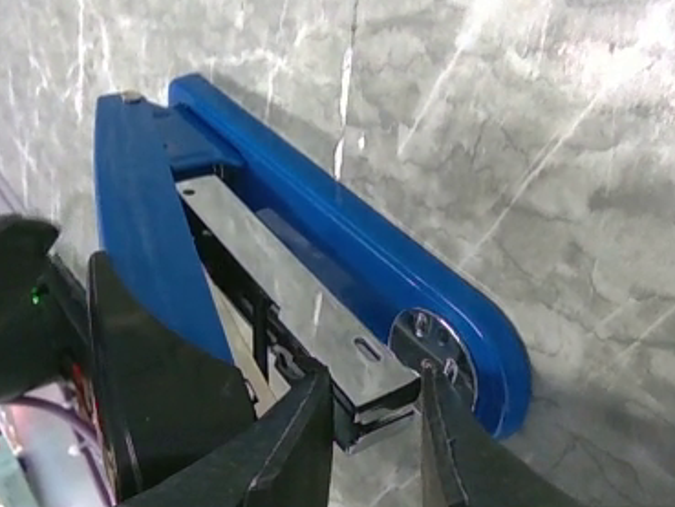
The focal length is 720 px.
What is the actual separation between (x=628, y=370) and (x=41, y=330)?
393 mm

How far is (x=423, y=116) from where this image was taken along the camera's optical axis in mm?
153

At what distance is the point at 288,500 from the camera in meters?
0.099

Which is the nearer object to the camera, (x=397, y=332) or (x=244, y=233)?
(x=397, y=332)

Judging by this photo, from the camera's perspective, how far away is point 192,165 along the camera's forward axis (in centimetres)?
19.8

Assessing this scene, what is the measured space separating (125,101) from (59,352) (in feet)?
0.910

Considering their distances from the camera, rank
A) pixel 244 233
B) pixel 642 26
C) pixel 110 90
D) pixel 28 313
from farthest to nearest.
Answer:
pixel 28 313 → pixel 110 90 → pixel 244 233 → pixel 642 26

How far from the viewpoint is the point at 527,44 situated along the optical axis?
0.126 metres

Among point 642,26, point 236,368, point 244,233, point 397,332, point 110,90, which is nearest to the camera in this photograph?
point 642,26

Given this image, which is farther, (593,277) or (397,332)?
(397,332)

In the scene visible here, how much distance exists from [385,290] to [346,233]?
1.7 cm

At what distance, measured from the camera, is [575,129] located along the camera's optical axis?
0.122 m

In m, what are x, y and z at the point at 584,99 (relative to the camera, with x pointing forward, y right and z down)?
(0.119, 0.042, -0.026)

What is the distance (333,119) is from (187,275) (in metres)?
0.054

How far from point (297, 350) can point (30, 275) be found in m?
0.057

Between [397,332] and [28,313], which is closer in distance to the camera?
[397,332]

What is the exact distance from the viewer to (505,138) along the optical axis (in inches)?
5.35

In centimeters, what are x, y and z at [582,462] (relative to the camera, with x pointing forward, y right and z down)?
(14.0, 5.0, 4.2)

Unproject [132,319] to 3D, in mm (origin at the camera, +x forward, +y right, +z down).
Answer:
(145, -40, 13)

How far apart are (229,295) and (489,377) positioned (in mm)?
69

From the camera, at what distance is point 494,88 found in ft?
0.443

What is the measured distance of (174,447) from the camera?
0.123 m

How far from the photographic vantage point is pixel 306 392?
12.7 cm
